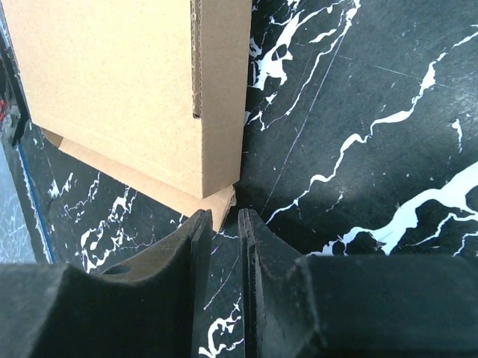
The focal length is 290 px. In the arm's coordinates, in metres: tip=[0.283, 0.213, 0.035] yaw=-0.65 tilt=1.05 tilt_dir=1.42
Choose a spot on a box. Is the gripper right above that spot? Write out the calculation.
Box: pixel (138, 81)
Where the gripper would land: (247, 211)
Gap right in the image: about -0.033 m
Gap up in the image: about 0.067 m
Image right, in the arm's axes = (cos(yaw), sin(yaw)) = (cos(-0.65), sin(-0.65)) = (0.796, -0.605)
Image up, in the arm's axes = (-sin(yaw), cos(yaw)) = (0.605, 0.796)
Move = gap right * image right + gap up * image up = -0.033 * (0.796, -0.605) + 0.067 * (0.605, 0.796) = (0.014, 0.073) m
Target = tip + move = (0.283, 0.213) + (0.014, 0.073) = (0.297, 0.286) m
Distance to move = sqrt(0.014^2 + 0.073^2) = 0.074 m
Lined up (within 0.02 m)? 0.074 >= 0.02, so no
